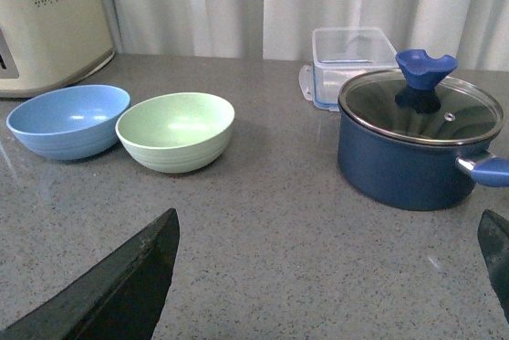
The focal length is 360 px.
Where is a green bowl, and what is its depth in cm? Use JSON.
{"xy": [175, 132], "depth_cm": 48.3}
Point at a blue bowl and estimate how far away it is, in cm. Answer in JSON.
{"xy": [66, 123], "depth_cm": 48.8}
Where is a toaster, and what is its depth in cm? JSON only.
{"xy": [56, 37], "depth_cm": 59.2}
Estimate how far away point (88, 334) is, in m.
0.06
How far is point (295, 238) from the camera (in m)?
0.34
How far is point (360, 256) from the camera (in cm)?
32.5
